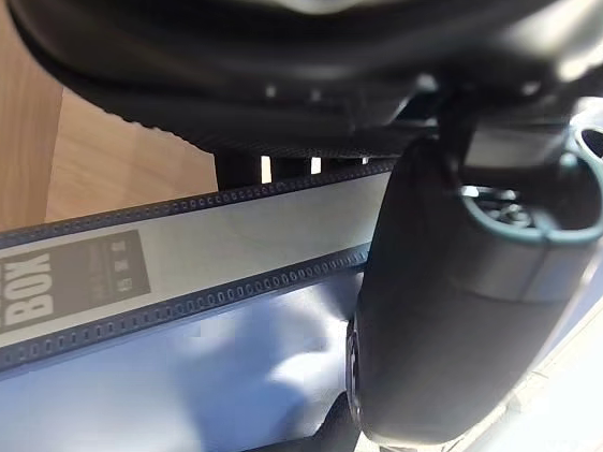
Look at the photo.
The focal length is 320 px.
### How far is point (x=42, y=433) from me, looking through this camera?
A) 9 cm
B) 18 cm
A

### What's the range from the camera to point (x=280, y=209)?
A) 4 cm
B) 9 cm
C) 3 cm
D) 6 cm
B

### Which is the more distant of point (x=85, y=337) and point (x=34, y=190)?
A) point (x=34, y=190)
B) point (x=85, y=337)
A

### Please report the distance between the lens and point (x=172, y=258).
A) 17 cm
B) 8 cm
B

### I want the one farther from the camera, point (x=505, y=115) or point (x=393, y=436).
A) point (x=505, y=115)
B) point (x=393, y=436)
B

